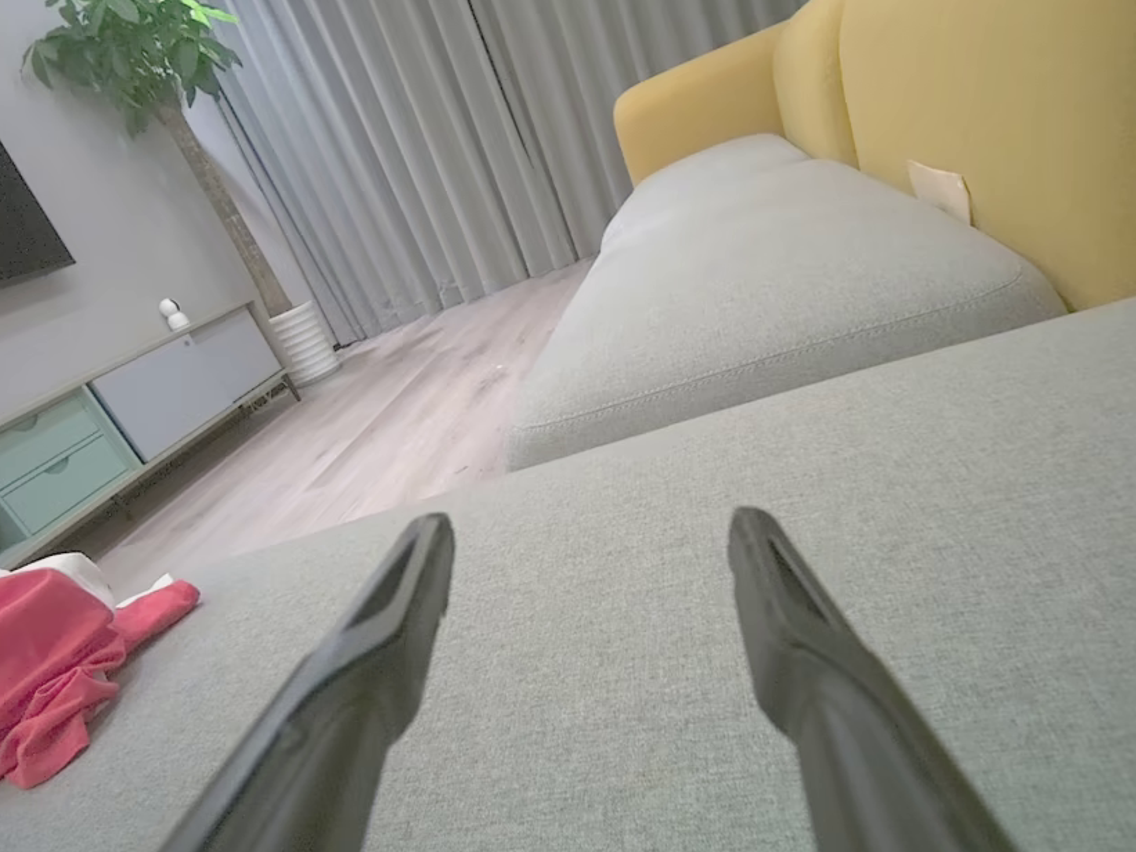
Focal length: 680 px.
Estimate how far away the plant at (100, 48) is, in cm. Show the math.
Physical size ≈ 79.3 cm
Opposite edges: (37, 78), (207, 0)
Size in the image = √((207 - 37)² + (78 - 0)²) = 187 px
Depth = focal length × physical size / size in the image = 680 × 79.3 / 187 = 288.4 cm
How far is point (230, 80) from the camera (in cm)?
368.8
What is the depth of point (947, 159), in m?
0.876
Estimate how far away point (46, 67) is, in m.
2.722
